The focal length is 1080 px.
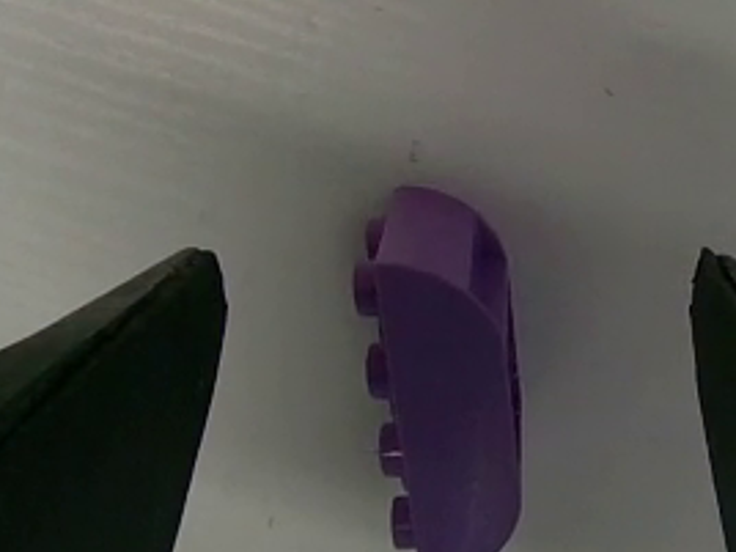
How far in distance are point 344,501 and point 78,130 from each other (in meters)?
0.092

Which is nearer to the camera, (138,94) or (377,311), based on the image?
(377,311)

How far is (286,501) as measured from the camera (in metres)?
0.231

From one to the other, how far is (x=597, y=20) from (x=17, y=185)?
4.30 inches

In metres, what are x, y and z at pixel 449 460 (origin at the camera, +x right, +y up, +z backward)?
(0.014, -0.030, -0.183)

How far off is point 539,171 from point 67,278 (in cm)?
9.2

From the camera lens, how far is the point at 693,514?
221mm

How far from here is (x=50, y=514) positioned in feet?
0.329

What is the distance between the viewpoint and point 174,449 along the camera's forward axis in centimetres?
13.5

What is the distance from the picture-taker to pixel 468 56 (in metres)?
0.182

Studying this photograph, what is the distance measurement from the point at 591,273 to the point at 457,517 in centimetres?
5.0

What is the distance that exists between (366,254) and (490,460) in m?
0.045

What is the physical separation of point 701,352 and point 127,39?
0.363 ft

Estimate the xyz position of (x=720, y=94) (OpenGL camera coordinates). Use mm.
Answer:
(61, 31, -179)

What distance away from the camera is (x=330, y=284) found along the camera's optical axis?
0.206 m

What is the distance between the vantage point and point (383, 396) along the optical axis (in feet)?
0.604

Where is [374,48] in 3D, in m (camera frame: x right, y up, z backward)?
(0.001, 0.039, -0.183)

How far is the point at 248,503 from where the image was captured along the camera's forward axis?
0.233m

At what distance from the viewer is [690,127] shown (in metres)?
0.183
